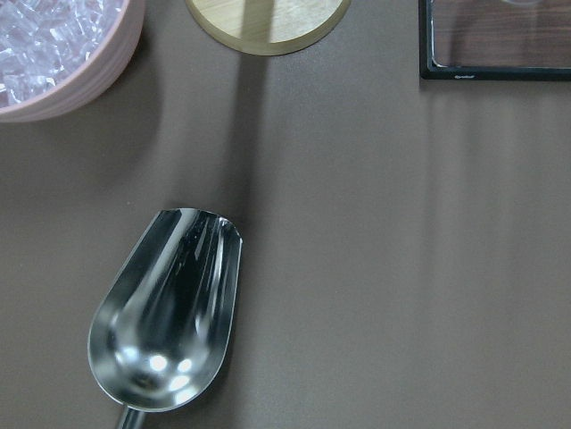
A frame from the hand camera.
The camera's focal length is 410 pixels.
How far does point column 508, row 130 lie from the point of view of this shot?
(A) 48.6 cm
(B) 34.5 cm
B
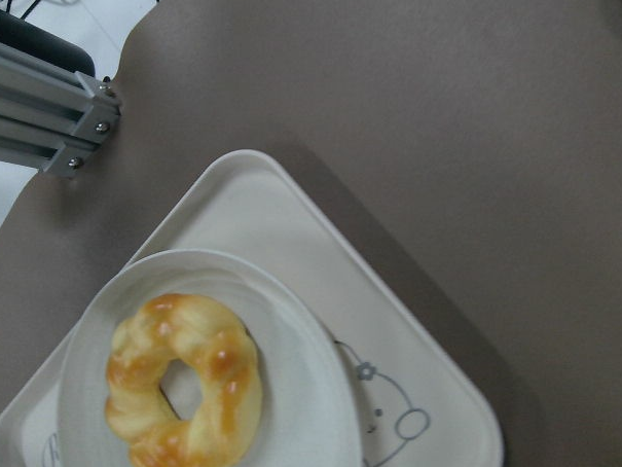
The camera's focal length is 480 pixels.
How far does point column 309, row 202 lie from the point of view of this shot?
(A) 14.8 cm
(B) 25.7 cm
B
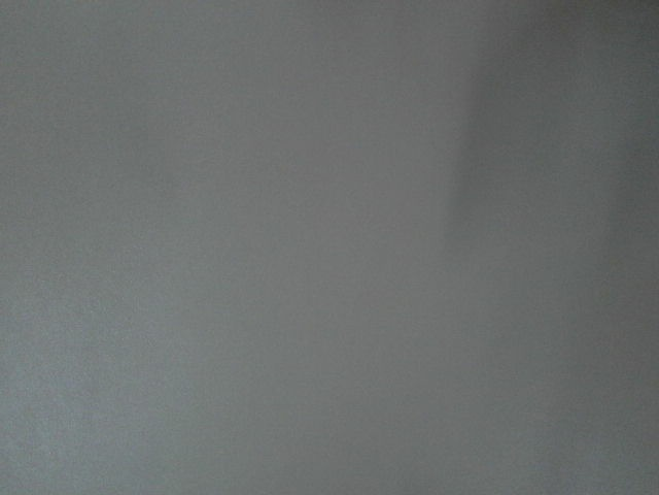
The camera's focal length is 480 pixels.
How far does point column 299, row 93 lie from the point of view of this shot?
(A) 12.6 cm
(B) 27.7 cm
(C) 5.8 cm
B
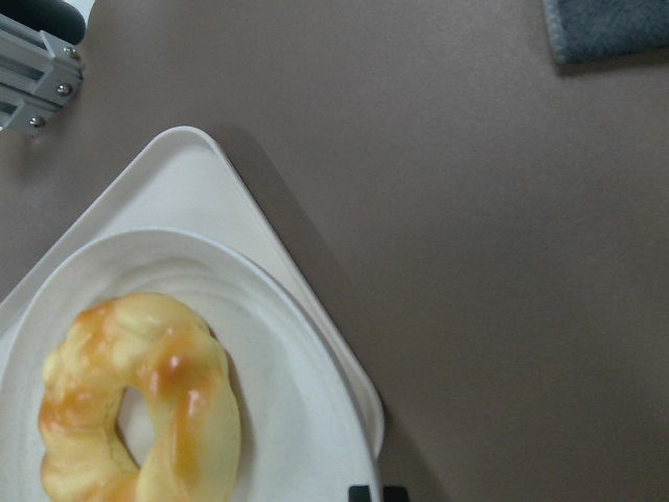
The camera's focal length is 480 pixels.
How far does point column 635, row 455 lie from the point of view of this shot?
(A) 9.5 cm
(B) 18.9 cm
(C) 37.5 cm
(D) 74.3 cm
B
